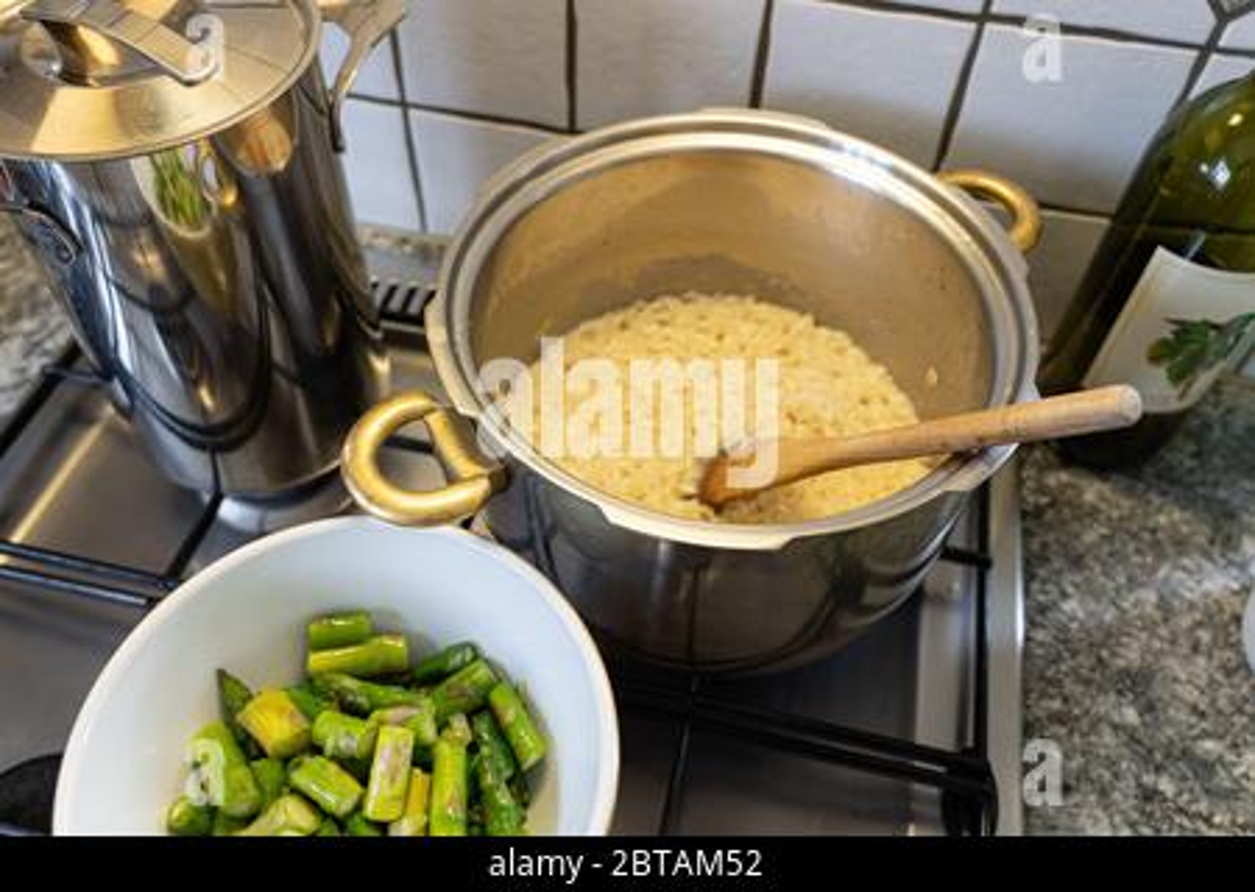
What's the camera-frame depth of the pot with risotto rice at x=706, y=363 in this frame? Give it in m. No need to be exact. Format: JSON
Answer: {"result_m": 0.79}
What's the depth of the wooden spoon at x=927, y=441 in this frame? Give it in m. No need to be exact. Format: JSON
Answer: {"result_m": 0.63}
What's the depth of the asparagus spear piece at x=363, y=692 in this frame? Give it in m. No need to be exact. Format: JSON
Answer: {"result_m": 0.66}
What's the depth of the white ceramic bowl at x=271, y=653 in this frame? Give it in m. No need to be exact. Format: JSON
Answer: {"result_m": 0.66}
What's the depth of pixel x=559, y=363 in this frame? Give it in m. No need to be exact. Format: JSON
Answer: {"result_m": 0.78}
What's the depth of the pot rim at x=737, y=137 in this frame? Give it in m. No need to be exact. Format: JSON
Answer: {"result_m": 0.73}
